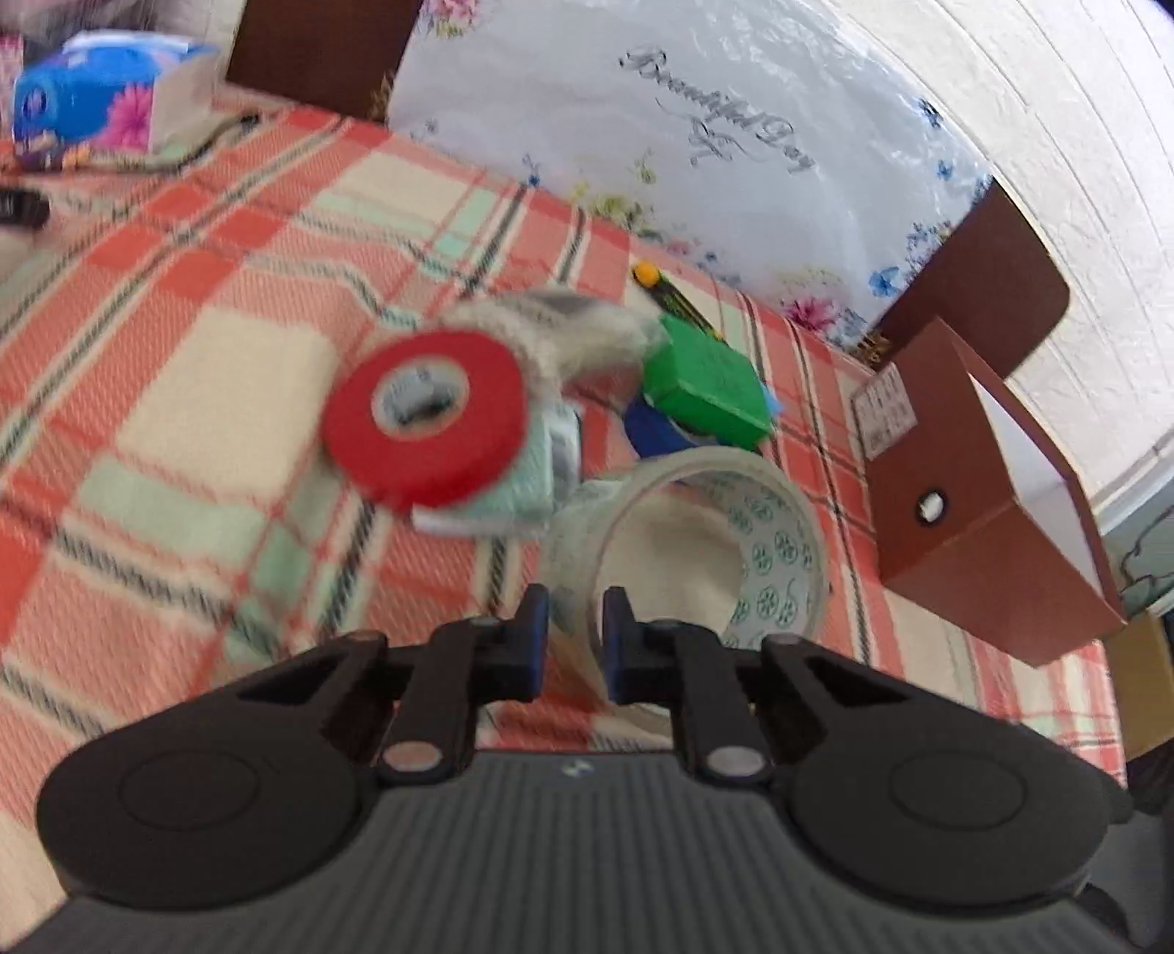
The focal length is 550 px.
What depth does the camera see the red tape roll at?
17.5 centimetres
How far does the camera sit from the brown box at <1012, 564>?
24.6 centimetres
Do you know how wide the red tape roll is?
6.8 centimetres
